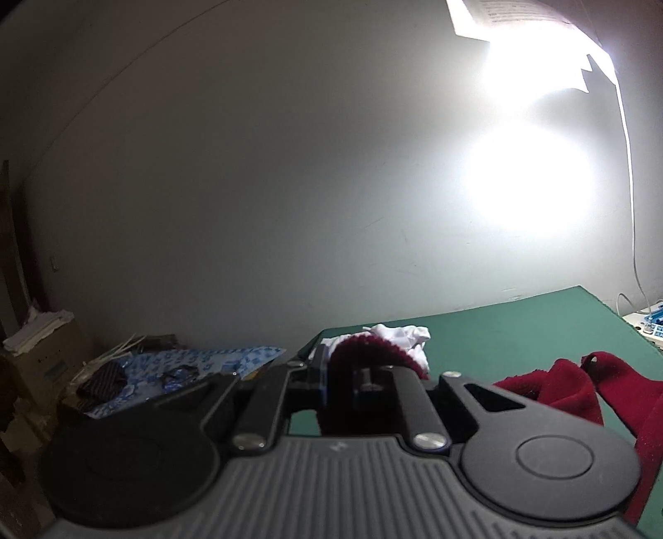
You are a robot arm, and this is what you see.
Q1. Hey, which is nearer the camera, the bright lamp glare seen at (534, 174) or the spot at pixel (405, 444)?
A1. It looks like the spot at pixel (405, 444) is nearer.

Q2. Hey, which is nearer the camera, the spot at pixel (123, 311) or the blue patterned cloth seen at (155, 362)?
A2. It looks like the blue patterned cloth seen at (155, 362) is nearer.

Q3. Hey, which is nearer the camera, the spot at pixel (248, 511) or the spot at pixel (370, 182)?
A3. It looks like the spot at pixel (248, 511) is nearer.

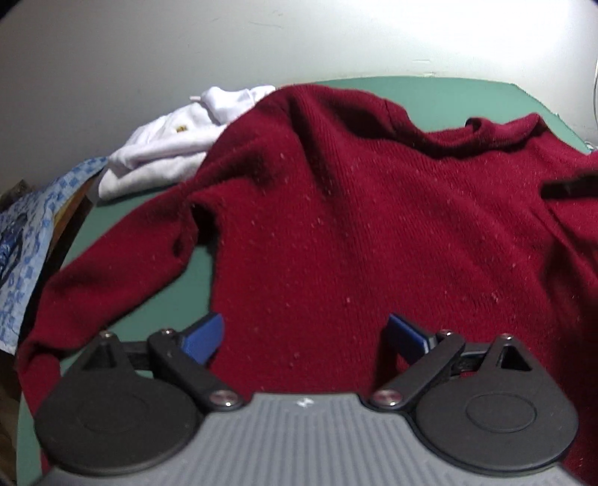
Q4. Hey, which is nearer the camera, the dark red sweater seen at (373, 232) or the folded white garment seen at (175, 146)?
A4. It looks like the dark red sweater is nearer.

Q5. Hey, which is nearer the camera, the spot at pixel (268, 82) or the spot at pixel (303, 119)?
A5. It looks like the spot at pixel (303, 119) is nearer.

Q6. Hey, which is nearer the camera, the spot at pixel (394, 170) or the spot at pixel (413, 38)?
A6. It looks like the spot at pixel (394, 170) is nearer.

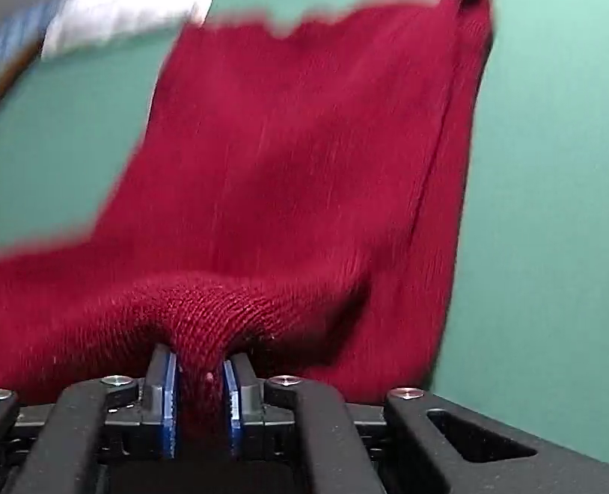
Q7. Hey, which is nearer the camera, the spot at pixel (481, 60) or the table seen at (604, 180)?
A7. It looks like the table seen at (604, 180) is nearer.

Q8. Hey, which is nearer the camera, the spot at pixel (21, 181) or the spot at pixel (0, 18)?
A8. It looks like the spot at pixel (21, 181) is nearer.

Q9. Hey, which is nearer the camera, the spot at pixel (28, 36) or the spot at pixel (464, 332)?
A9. It looks like the spot at pixel (464, 332) is nearer.

